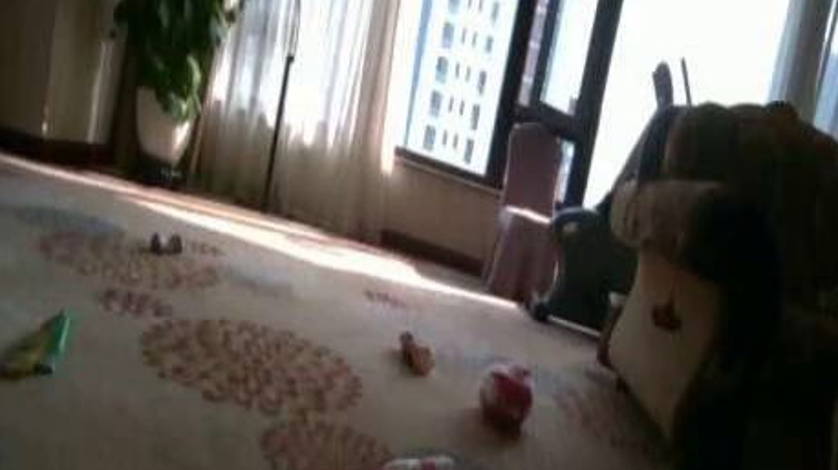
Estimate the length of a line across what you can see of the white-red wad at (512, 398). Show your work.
Real size ~ 14.9 cm
Edges: (480, 398), (533, 398)
Apparent size = 533 - 480 = 53 px
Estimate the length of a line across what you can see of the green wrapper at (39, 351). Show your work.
Real size ~ 16.5 cm
Edges: (3, 377), (71, 330)
Apparent size = sqrt((71 - 3)**2 + (377 - 330)**2) = 83 px
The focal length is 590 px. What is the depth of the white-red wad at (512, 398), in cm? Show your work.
Depth = focal length * real size / apparent size = 590 * 14.9 / 53 = 165.9 cm
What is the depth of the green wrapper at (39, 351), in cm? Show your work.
Depth = focal length * real size / apparent size = 590 * 16.5 / 83 = 117.3 cm
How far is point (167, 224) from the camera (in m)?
2.69
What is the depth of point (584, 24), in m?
4.22
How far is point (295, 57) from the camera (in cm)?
397.9
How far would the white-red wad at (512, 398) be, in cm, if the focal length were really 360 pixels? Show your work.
Depth = focal length * real size / apparent size = 360 * 14.9 / 53 = 101.2 cm
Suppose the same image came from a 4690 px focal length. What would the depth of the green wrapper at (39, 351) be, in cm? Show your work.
Depth = focal length * real size / apparent size = 4690 * 16.5 / 83 = 932.3 cm
